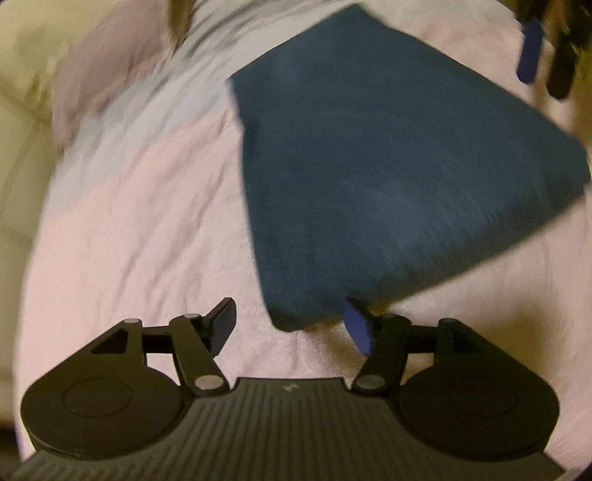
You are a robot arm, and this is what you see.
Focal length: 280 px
What's the camera's distance to the spot at pixel (82, 80), in cm? Answer in JSON. Answer: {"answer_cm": 58.3}
What's the camera's distance to the spot at pixel (98, 96), in cm? Answer in JSON. Answer: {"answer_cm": 66.0}
What's the camera's distance to the spot at pixel (386, 360), in cm? Answer in JSON. Answer: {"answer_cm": 7.1}
